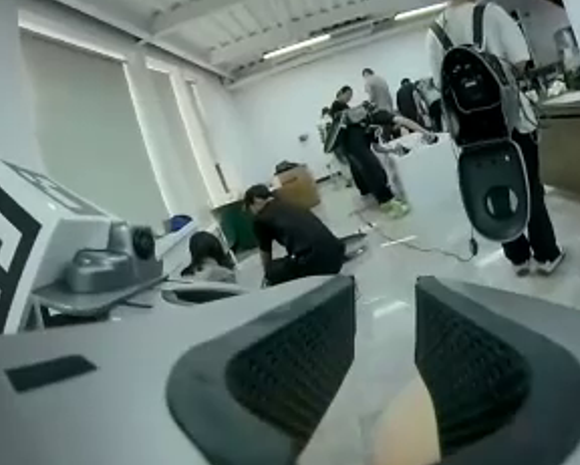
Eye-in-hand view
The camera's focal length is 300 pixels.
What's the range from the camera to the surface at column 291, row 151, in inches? 192.2 inches
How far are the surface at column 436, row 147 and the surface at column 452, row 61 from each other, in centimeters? 183.5 centimeters
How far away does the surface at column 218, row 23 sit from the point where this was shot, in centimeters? 356.9 centimeters
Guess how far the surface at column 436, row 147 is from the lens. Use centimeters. 269.6 centimeters
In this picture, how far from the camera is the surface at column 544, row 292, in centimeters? 122.6 centimeters
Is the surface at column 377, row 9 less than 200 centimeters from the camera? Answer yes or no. no
